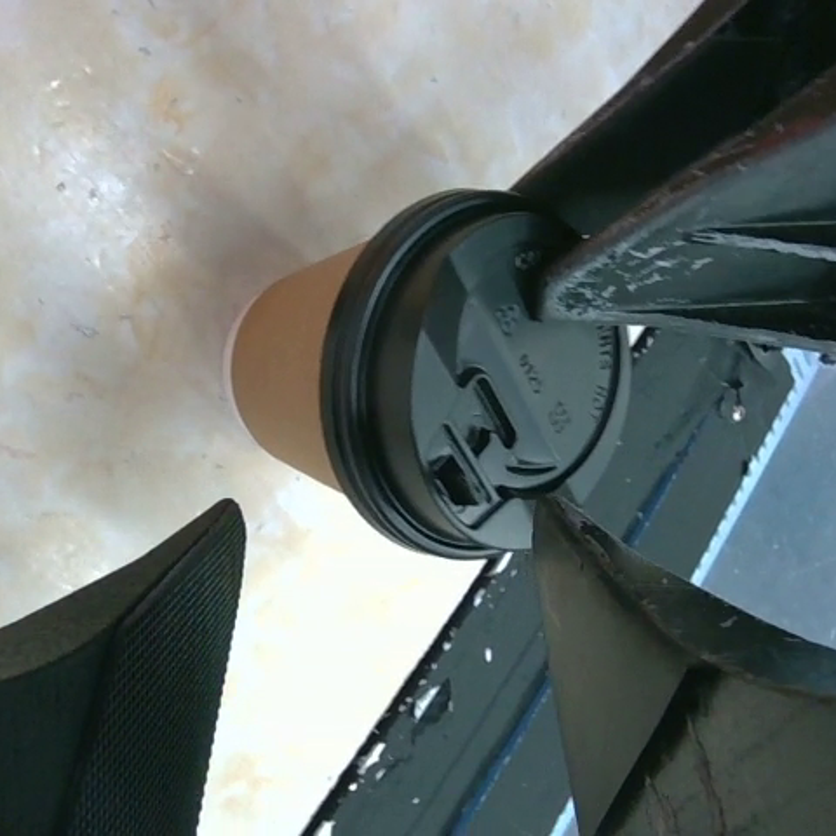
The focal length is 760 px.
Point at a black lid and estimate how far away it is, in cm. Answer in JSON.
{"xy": [476, 396], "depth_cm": 16.5}
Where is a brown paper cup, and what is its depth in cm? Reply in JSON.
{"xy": [276, 343], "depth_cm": 19.6}
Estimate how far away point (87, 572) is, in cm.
22.1
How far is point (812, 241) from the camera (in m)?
0.157
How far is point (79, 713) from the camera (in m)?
0.070
